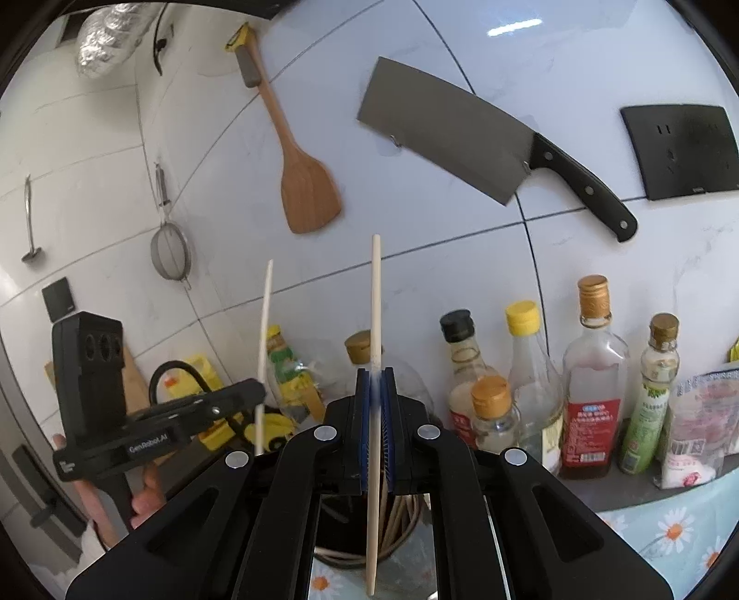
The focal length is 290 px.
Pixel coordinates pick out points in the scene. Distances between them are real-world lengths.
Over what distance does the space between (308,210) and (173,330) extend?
22.87 inches

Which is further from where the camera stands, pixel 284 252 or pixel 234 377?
pixel 234 377

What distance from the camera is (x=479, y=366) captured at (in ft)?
0.871

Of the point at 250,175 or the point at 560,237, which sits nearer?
the point at 560,237

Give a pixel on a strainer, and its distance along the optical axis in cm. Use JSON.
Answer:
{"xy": [170, 252], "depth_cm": 55.5}

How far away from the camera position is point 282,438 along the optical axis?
540 millimetres

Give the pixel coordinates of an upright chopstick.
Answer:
(377, 305)

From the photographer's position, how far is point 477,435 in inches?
9.65

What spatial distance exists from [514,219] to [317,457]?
0.259m

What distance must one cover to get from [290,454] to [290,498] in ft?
0.056

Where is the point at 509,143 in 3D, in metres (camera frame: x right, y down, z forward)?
(0.124, -0.145, 0.199)

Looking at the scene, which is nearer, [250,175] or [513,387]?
[513,387]

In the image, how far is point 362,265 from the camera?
0.351 meters

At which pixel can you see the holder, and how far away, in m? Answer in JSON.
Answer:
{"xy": [342, 525], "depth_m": 0.215}

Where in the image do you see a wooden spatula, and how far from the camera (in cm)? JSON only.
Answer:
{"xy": [305, 185], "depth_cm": 33.2}

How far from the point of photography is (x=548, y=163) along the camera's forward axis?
18.4cm

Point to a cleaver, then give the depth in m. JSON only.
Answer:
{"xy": [462, 134], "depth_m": 0.218}

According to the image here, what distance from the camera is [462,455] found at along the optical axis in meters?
0.067

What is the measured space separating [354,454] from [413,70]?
0.987 feet

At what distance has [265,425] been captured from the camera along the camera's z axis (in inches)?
23.99

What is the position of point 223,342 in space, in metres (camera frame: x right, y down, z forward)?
(-0.376, 0.092, 0.667)

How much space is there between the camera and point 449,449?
0.070 metres
